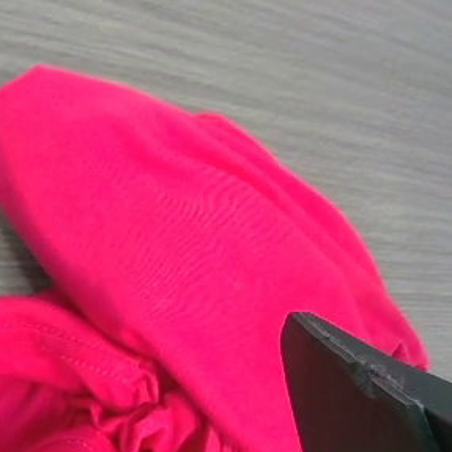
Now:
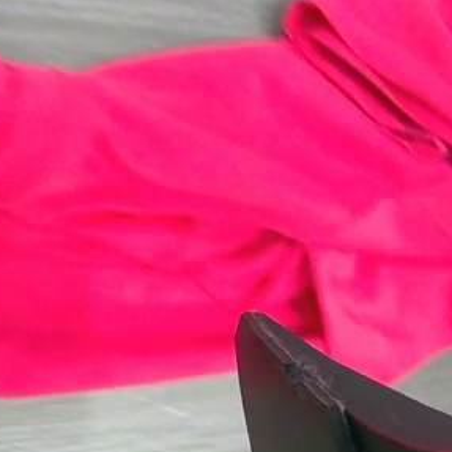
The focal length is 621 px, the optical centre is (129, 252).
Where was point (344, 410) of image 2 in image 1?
on the gripper
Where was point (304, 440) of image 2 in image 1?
on the gripper
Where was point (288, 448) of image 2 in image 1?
on the gripper
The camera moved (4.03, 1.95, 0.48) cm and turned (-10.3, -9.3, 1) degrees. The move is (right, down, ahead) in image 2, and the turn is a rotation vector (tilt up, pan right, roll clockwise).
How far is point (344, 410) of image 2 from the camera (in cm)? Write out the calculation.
In image 1: it moves with the camera, so can't triangulate
Depth ≈ 8.7 cm
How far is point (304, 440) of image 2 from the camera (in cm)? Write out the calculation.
In image 1: it moves with the camera, so can't triangulate
Depth ≈ 9.9 cm
